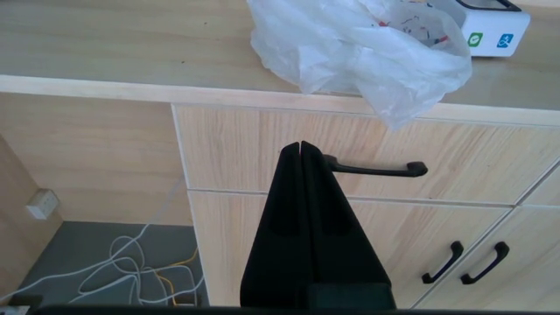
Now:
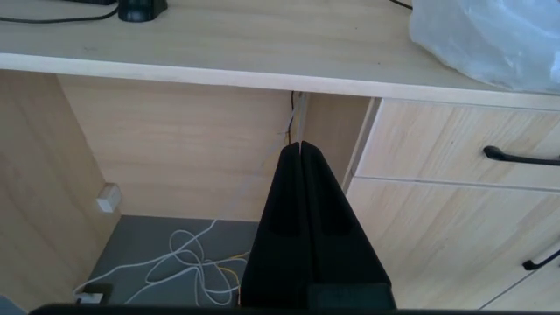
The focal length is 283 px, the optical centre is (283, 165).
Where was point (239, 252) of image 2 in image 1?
[180, 259]
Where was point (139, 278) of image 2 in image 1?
[71, 288]
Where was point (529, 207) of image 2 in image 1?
[402, 219]
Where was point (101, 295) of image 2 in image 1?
[27, 307]
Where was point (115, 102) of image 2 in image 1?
[29, 106]
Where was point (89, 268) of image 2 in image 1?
[18, 279]
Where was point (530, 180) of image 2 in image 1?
[388, 191]
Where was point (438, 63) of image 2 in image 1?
[263, 63]
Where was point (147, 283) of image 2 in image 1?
[79, 294]
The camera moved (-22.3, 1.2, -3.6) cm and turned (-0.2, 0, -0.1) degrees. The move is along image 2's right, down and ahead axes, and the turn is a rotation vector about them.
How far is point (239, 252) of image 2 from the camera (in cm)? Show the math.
Match in image 1: (180, 259)
Lens distortion: small
Without the rotation = (180, 259) rotated by (0.2, 0, 0.1) degrees = (180, 258)
Shift in x = 180 − 239 = -59 px
Pixels from centre = 180 − 283 = -103 px
Depth = (focal length × move right − pixels from centre × move ahead) ÷ shift = (283 × (-22.3) − (-103) × (-3.6)) ÷ (-59) = (-6310.9 − 370.8) ÷ (-59) = -6681.7 ÷ (-59) = 113.2 cm
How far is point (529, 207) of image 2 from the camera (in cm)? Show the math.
Match in image 1: (402, 219)
Lens distortion: small
Without the rotation = (402, 219) rotated by (0.2, 0, 0.1) degrees = (402, 218)
Shift in x = 402 − 529 = -127 px
Pixels from centre = 402 − 283 = 119 px
Depth = (focal length × move right − pixels from centre × move ahead) ÷ shift = (283 × (-22.3) − 119 × (-3.6)) ÷ (-127) = (-6310.9 − (-428.4)) ÷ (-127) = -5882.5 ÷ (-127) = 46.3 cm
